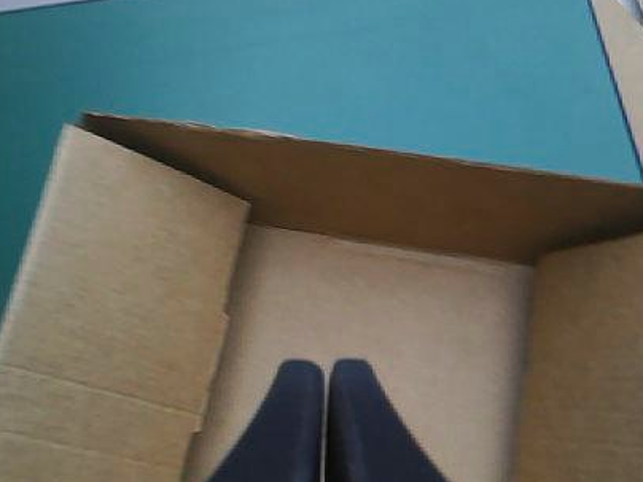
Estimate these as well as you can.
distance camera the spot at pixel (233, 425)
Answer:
The spot at pixel (233, 425) sits about 16.0 in away.
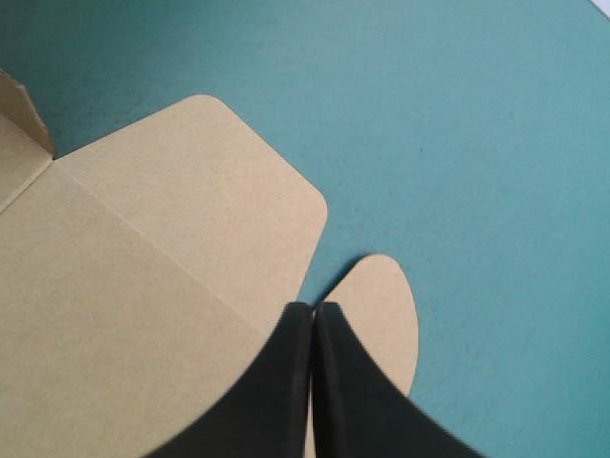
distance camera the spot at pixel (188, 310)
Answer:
The spot at pixel (188, 310) sits about 12.4 in away.
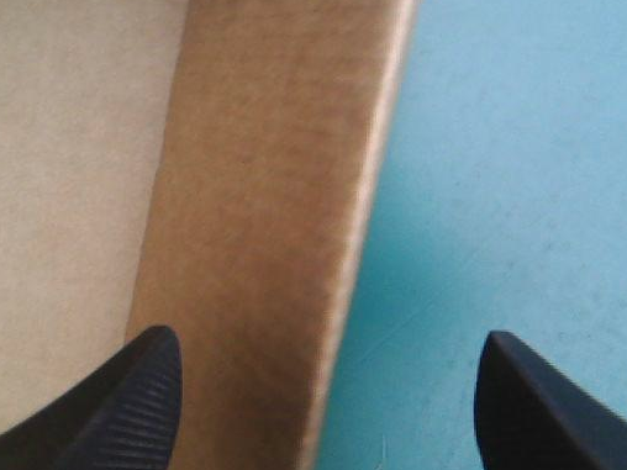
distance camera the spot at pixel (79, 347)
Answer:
The spot at pixel (79, 347) sits about 8.9 in away.
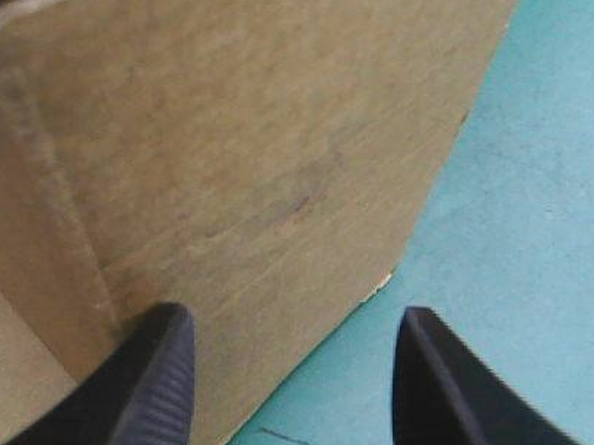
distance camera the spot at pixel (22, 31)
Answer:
The spot at pixel (22, 31) sits about 2.5 in away.
